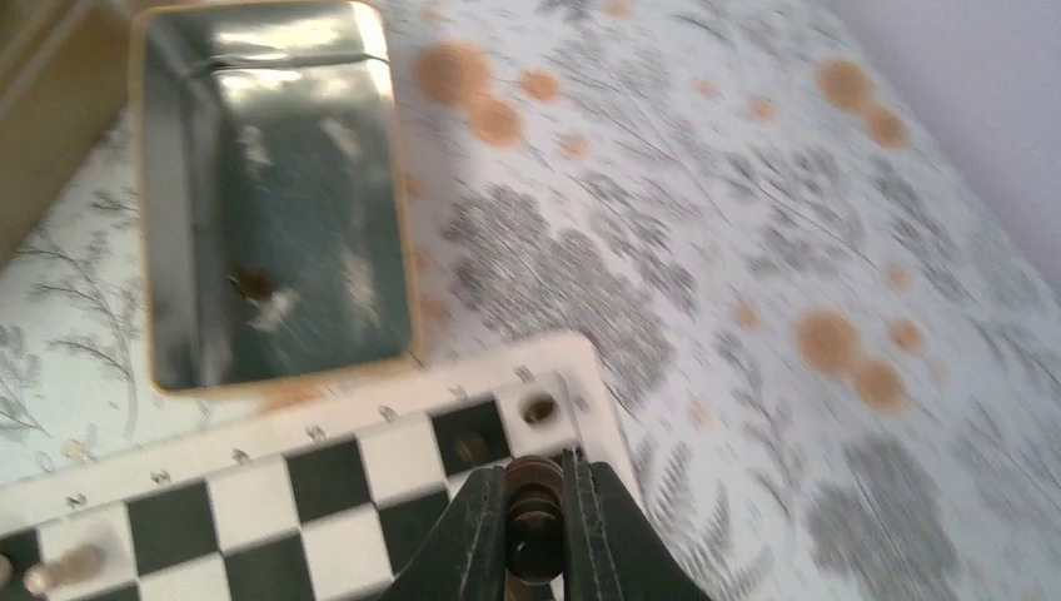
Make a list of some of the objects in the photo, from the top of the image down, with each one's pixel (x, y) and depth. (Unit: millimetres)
1. gray rectangular container: [277, 243], 291 mm
2. black and white chessboard: [330, 498], 268 mm
3. beige chess piece: [79, 565], 240 mm

